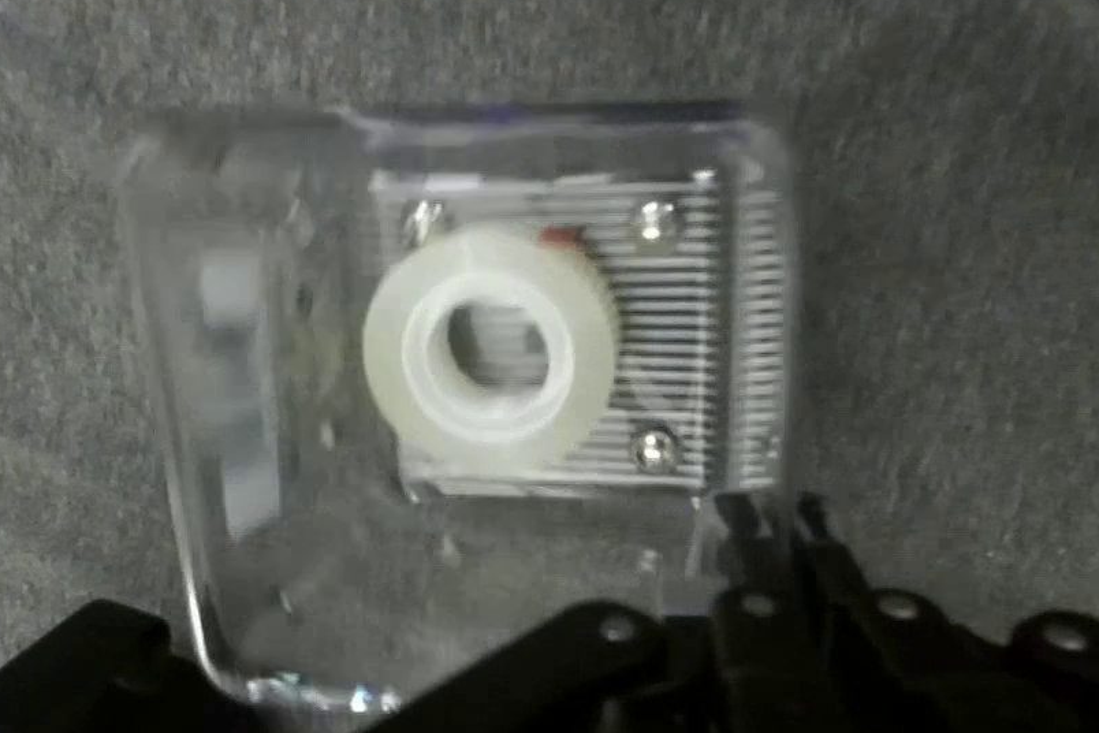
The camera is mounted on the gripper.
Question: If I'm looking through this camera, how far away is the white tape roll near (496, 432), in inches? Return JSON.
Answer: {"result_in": 9.7}

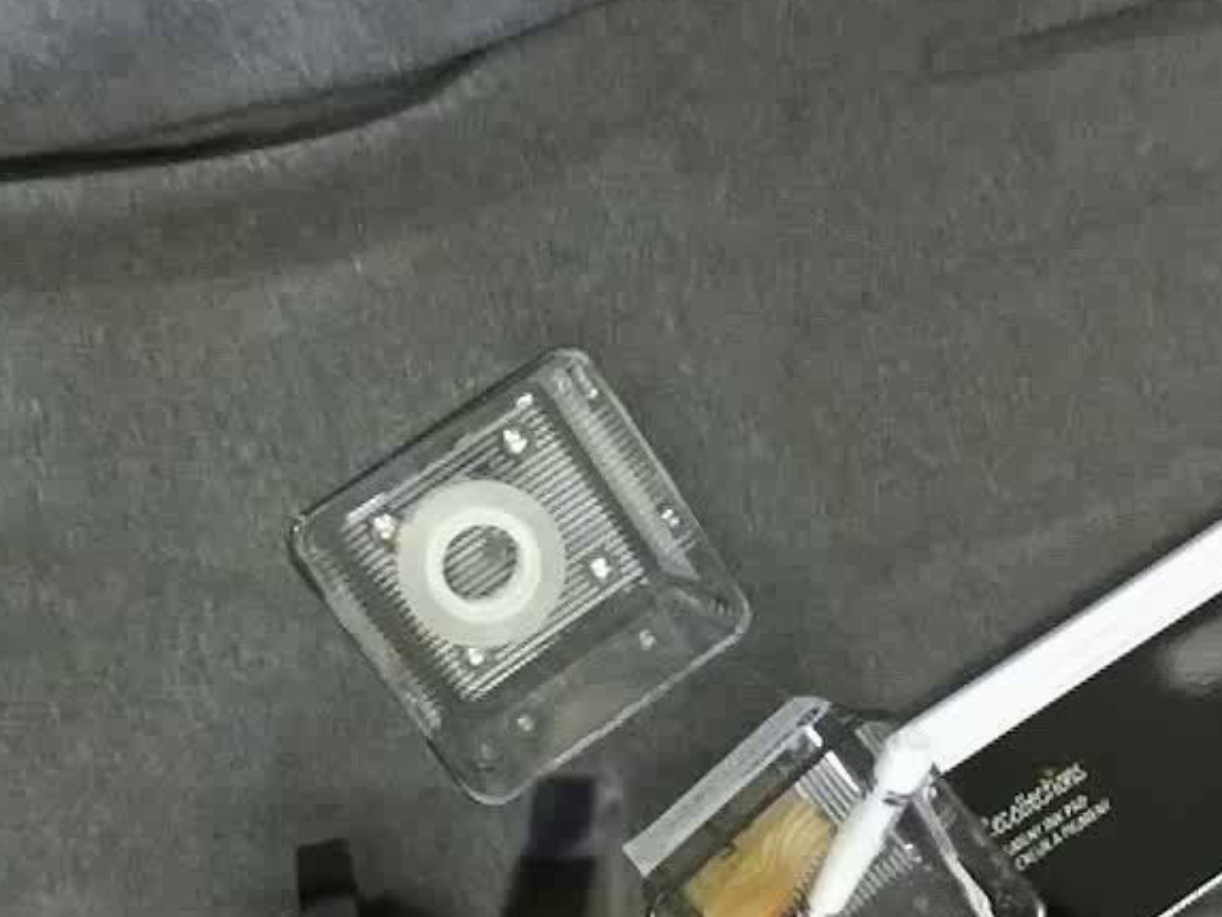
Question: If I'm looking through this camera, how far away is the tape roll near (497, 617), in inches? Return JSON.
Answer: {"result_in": 21.1}

